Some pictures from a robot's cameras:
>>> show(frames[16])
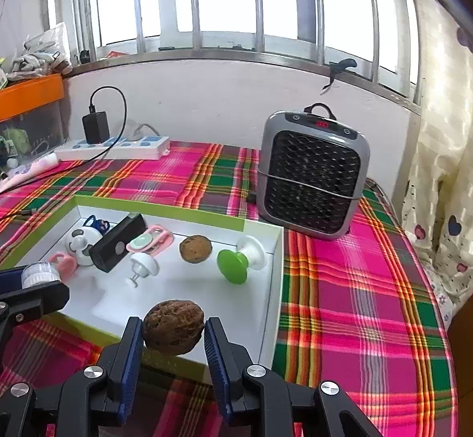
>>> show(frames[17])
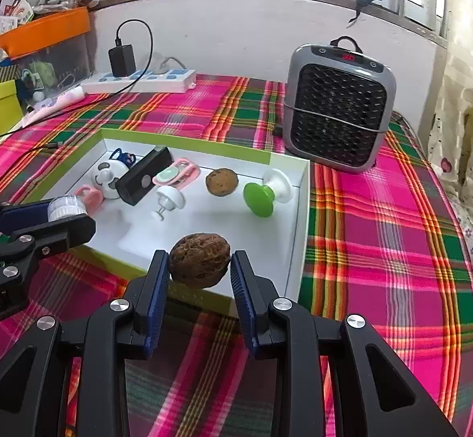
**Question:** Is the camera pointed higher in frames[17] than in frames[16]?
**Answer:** no

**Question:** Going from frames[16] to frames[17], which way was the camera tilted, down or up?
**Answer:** down

